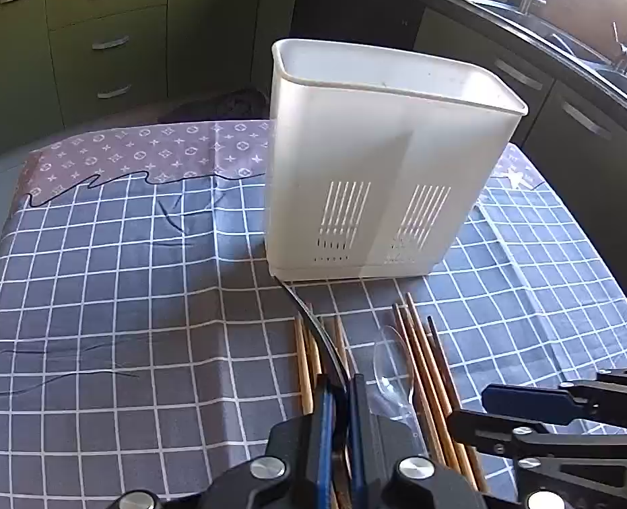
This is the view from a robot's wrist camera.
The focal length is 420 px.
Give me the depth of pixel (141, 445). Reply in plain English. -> The depth is 20.7 cm.
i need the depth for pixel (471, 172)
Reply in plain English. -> About 23.8 cm.
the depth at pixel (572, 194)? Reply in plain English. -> Its depth is about 75.3 cm.
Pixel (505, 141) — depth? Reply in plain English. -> 22.2 cm or so.
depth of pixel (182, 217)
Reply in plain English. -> Approximately 33.1 cm.
